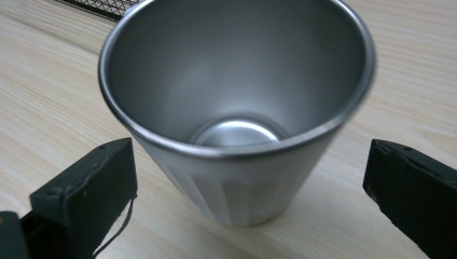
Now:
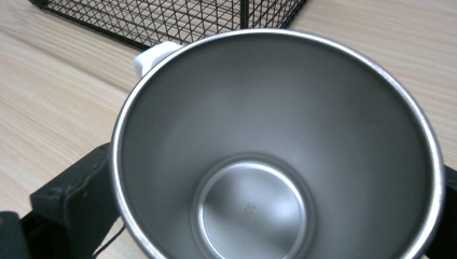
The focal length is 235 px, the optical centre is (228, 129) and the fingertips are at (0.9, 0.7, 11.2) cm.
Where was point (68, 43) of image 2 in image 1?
[67, 24]
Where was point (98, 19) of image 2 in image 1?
[95, 1]
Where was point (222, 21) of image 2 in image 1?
out of view
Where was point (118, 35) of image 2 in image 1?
[114, 14]
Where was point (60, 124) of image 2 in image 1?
[62, 95]
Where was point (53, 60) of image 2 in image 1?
[53, 40]
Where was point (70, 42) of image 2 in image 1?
[69, 23]
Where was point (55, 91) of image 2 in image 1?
[55, 66]
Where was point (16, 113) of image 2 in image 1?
[19, 86]
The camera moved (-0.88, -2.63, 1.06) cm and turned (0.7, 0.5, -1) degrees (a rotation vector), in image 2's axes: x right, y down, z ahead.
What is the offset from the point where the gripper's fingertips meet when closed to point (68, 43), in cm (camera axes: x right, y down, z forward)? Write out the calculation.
In image 1: (67, 24)
Lens distortion: small
With the camera's turn undone = (67, 24) rotated by (-0.7, -0.5, 1) degrees = (67, 24)
Disparity in y = 24 - 43 = -19 px
Pixels from centre = 24 - 129 = -105 px
Depth = (focal length * move down - pixels from centre * move ahead) / disparity = (235 * (-2.63) - (-105) * 1.06) / (-19) = (-618.05 - (-111.3)) / (-19) = -506.75 / (-19) = 26.7 cm
Right of the camera = (x - centre x) * depth / focal length = (68 - 228) * 26.7 / 235 = -18.2 cm
Down from the camera = (y - centre y) * depth / focal length = (43 - 129) * 26.7 / 235 = -9.8 cm
Offset = (right, down, depth) - fingertips = (-18.2, -9.8, 26.7) - (0.9, 0.7, 11.2) = (-19.1, -10.5, 15.5) cm
Between the fingers? no
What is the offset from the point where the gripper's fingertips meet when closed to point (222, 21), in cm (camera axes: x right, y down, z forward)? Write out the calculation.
In image 1: out of view, so can't triangulate
Depth: about 26.5 cm
Right of the camera = (x - centre x) * depth / focal length = (222 - 228) * 26.5 / 235 = -0.7 cm
Down from the camera = (y - centre y) * depth / focal length = (21 - 129) * 26.5 / 235 = -12.2 cm
Offset = (right, down, depth) - fingertips = (-0.7, -12.2, 26.5) - (0.9, 0.7, 11.2) = (-1.6, -12.9, 15.3) cm
Between the fingers? no
